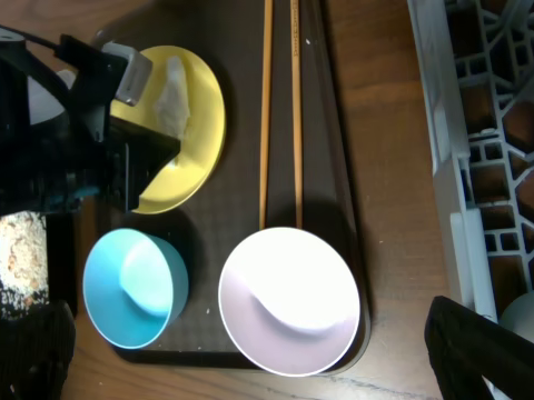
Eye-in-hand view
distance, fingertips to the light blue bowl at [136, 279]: 34.8 centimetres
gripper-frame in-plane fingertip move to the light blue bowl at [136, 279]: 12.4 centimetres to the left, 18.6 centimetres down
